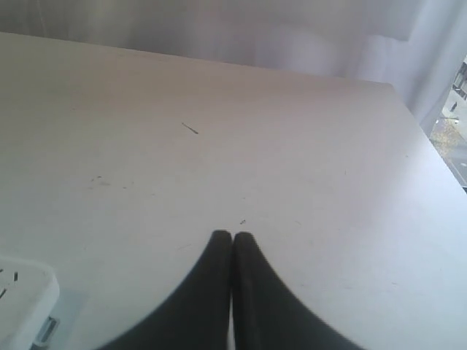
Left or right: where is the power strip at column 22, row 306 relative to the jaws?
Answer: left
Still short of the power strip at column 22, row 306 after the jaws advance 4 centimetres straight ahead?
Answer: yep
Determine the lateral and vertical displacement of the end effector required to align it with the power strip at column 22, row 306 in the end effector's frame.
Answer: 13.3 centimetres to the left and 9.7 centimetres down
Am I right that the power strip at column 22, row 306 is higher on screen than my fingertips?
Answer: nope
